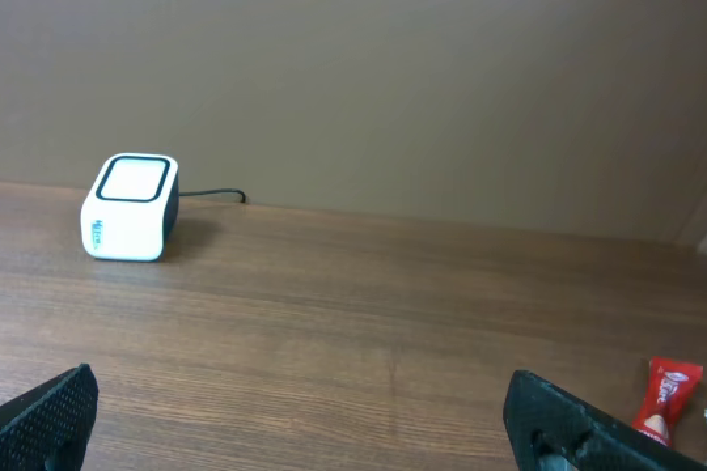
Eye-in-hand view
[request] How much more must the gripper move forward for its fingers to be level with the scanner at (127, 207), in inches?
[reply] about 14.2 in
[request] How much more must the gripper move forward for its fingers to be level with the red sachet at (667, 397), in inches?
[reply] about 7.5 in
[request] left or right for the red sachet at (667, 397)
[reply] right
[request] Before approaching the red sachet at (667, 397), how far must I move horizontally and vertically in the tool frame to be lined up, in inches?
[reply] 11.8 in right, then 7.7 in down
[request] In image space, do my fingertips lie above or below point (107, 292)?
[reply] below
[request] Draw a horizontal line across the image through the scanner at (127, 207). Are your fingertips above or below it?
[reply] below
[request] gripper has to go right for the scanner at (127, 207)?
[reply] no
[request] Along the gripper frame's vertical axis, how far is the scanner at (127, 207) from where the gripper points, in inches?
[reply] 3.7 in down
